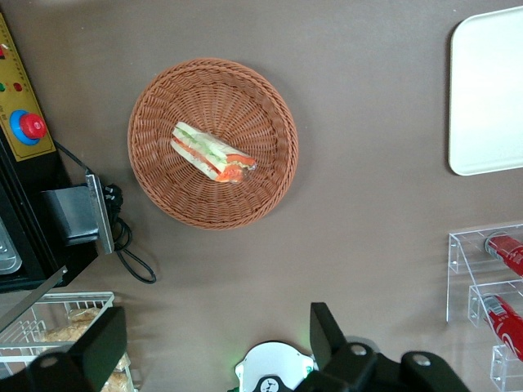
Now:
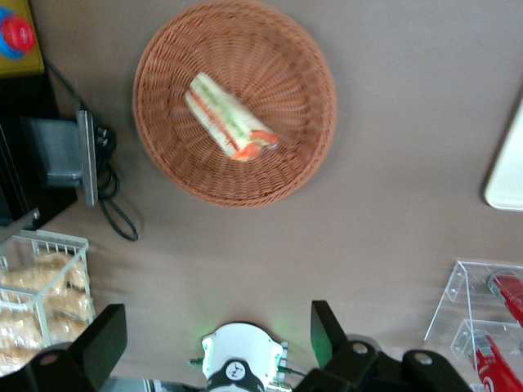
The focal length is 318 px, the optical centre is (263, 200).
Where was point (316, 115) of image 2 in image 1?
[281, 133]
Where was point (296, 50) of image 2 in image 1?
[249, 86]
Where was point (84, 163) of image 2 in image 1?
[98, 218]
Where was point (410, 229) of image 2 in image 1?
[395, 213]
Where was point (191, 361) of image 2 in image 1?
[228, 391]
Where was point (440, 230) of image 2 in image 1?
[423, 208]
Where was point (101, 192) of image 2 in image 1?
[117, 243]
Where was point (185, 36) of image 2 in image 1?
[161, 97]
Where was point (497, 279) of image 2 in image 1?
[491, 242]
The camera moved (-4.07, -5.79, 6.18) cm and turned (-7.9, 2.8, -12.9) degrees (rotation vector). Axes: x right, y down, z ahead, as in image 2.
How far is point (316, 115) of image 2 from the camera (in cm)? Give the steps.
Same point in image 1: (281, 133)
Lens distortion: small
Corrected for the turn = (281, 133) rotated by (7.9, -2.8, 12.9) degrees = (286, 90)
Parallax in x = 286 − 316 = -30 px
Pixels from centre = 286 − 263 = 23 px
Depth = (focal length × move right − pixels from centre × move ahead) ÷ parallax = (318 × (-4.07) − 23 × 6.18) ÷ (-30) = (-1294.26 − 142.14) ÷ (-30) = -1436.4 ÷ (-30) = 47.9 cm
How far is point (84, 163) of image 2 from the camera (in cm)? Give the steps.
Same point in image 1: (98, 218)
Lens distortion: small
Corrected for the turn = (98, 218) rotated by (7.9, -2.8, 12.9) degrees = (81, 134)
Parallax in y = 134 − 163 = -29 px
Pixels from centre = 134 − 200 = -66 px
Depth = (focal length × move down − pixels from centre × move ahead) ÷ parallax = (318 × (-5.79) − (-66) × 6.18) ÷ (-29) = (-1841.22 − (-407.88)) ÷ (-29) = -1433.34 ÷ (-29) = 49.4 cm
